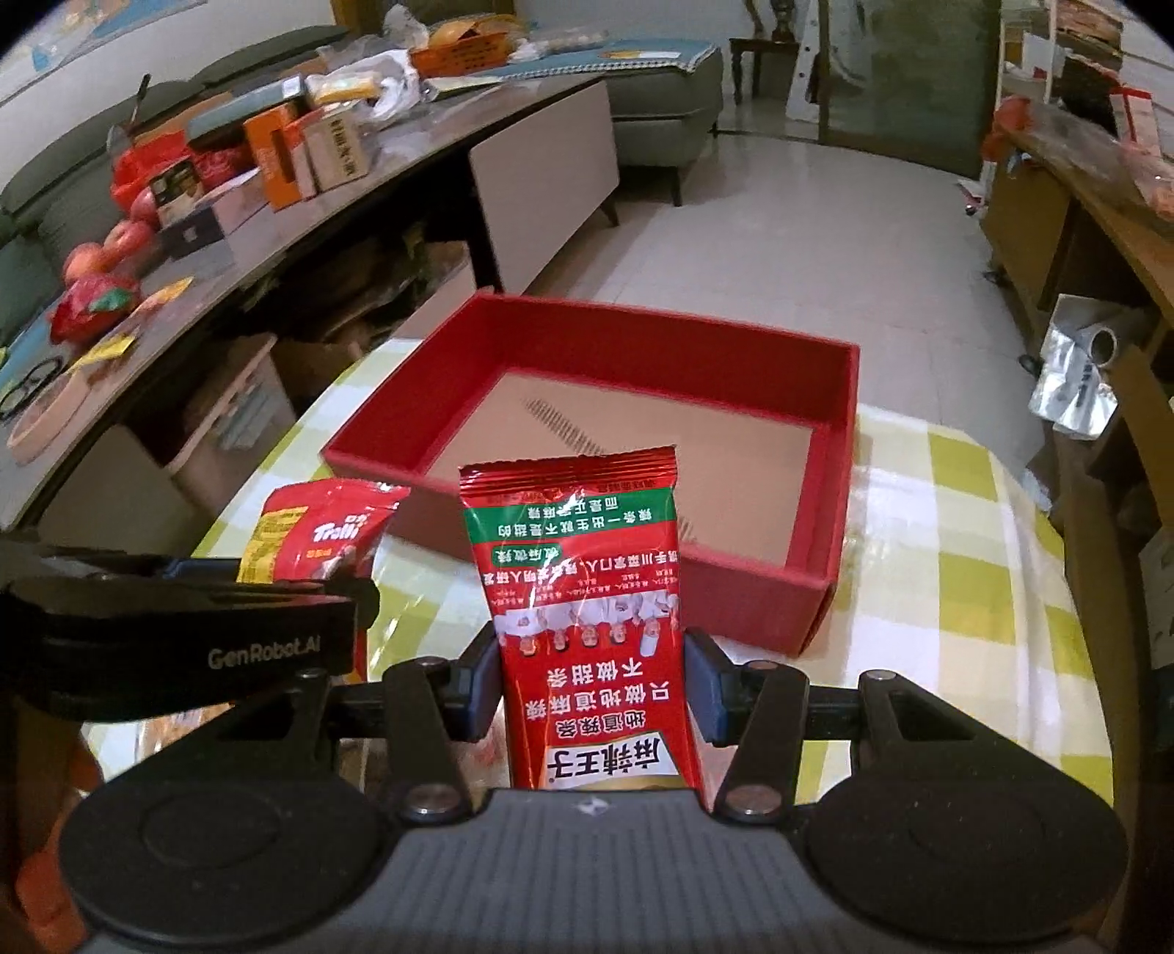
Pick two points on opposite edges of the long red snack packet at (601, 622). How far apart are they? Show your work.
Real size: about 4.4 cm
Endpoints: (497, 631), (678, 617)
Size in pixels = sqrt((678 - 497)^2 + (631 - 617)^2) = 182 px
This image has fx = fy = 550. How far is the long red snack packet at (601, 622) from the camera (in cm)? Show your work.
Depth = focal length * real size / size in pixels = 550 * 4.4 / 182 = 13.3 cm
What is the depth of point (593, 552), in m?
0.131
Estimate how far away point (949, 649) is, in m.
0.241
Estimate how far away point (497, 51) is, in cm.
110.7
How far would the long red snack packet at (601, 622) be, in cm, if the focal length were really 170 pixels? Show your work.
Depth = focal length * real size / size in pixels = 170 * 4.4 / 182 = 4.1 cm
